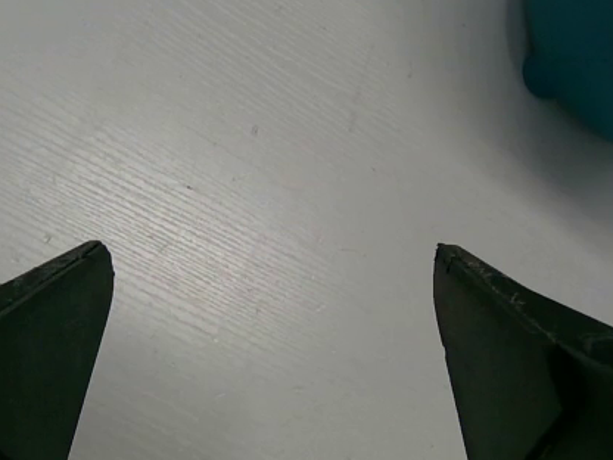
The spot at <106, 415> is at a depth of 27.7 centimeters.
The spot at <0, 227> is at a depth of 26.7 centimeters.
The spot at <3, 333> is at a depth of 9.5 centimeters.
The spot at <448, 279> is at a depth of 13.6 centimeters.
